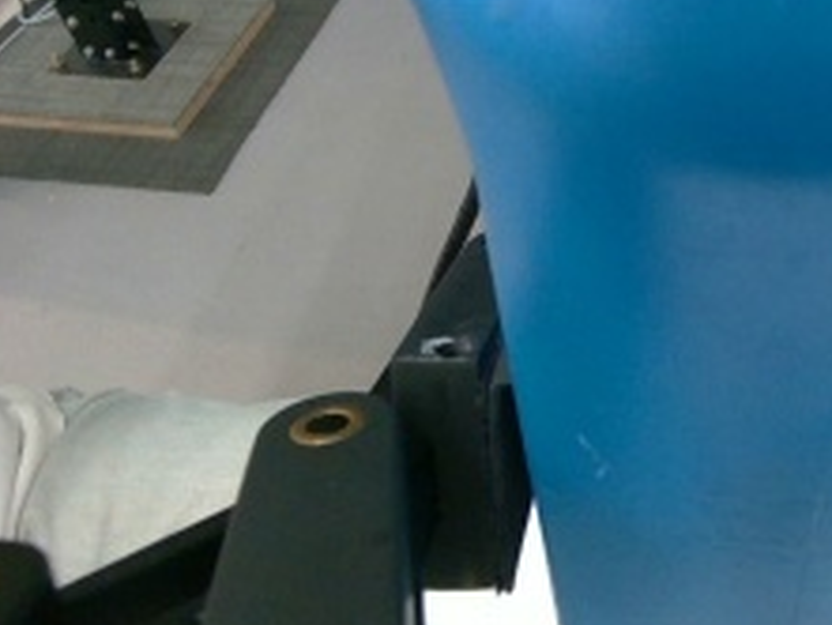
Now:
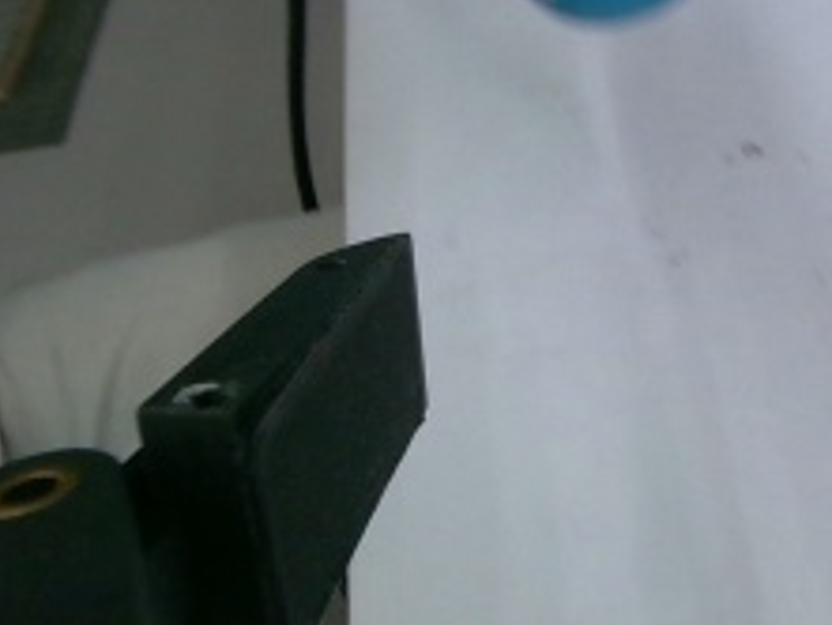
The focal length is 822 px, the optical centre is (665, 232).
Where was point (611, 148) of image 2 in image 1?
hidden
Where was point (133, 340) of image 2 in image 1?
[187, 522]
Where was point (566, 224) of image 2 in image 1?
hidden
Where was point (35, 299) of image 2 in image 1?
[109, 443]
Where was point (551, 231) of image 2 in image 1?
hidden
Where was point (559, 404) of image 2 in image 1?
out of view
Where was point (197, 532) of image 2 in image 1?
on the gripper
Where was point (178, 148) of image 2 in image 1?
[311, 224]
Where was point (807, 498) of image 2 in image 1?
out of view
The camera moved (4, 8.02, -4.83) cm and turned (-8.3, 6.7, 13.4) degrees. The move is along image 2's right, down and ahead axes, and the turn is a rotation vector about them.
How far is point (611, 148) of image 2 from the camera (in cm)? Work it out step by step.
In image 1: hidden, so can't triangulate
Depth by eye ≈ 33.5 cm
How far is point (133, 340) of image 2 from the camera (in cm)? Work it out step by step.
In image 1: (187, 522)
Lens distortion: small
Without the rotation = (187, 522) rotated by (8.3, -6.7, -13.4) degrees = (149, 525)
Parallax in y = 525 − 340 = 185 px
Pixels from centre = 525 − 232 = 293 px
Depth = (focal length × move down − pixels from centre × move ahead) / parallax = (822 × 8.02 − 293 × (-4.83)) / 185 = (6592.44 − (-1415.19)) / 185 = 8007.63 / 185 = 43.3 cm
